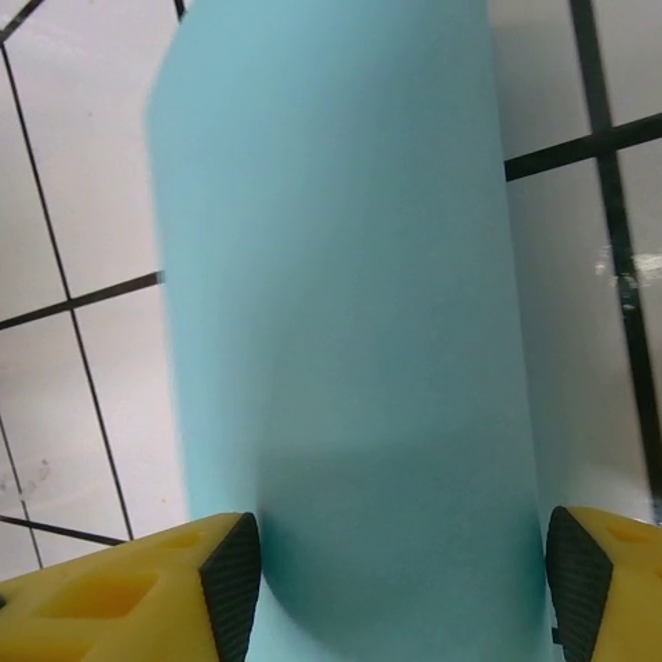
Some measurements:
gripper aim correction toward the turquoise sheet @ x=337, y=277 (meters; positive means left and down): 0.01, -0.04
